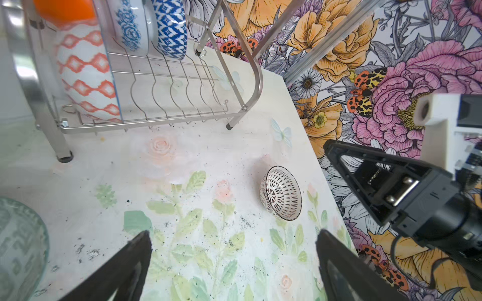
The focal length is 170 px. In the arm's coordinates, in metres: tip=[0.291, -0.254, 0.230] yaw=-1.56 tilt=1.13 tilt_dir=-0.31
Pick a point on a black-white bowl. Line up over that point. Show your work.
Black-white bowl: pixel (280, 196)
Spot straight below the gripper: (149, 254)
Gap right in the image ≈ 0.275 m
Gap up in the image ≈ 0.119 m
Image right, in the arm's axes = (cos(yaw), sin(yaw)) = (cos(-1.56), sin(-1.56)) = (0.011, -1.000)
Image up, in the arm's axes = (-sin(yaw), cos(yaw)) = (1.000, 0.011)
Move = gap right · image right + gap up · image up = 0.275 · (0.011, -1.000) + 0.119 · (1.000, 0.011) = (0.122, -0.274) m
Goal = tip + move = (0.291, -0.254) + (0.122, -0.274) = (0.413, -0.528) m
Distance to move = √(0.122² + (-0.274)²) = 0.300 m
Lined up to begin with (within 0.02 m)? 0.300 ≥ 0.02, so no
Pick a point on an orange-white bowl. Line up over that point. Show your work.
Orange-white bowl: pixel (86, 70)
Spot straight below the gripper: (149, 254)
Gap right in the image ≈ -0.120 m
Gap up in the image ≈ 0.140 m
Image right, in the arm's axes = (cos(yaw), sin(yaw)) = (cos(-1.56), sin(-1.56)) = (0.011, -1.000)
Image up, in the arm's axes = (-sin(yaw), cos(yaw)) = (1.000, 0.011)
Move = gap right · image right + gap up · image up = -0.120 · (0.011, -1.000) + 0.140 · (1.000, 0.011) = (0.139, 0.122) m
Goal = tip + move = (0.291, -0.254) + (0.139, 0.122) = (0.430, -0.132) m
Distance to move = √(0.139² + 0.122²) = 0.185 m
Lined up to begin with (within 0.02 m)? 0.185 ≥ 0.02, so no
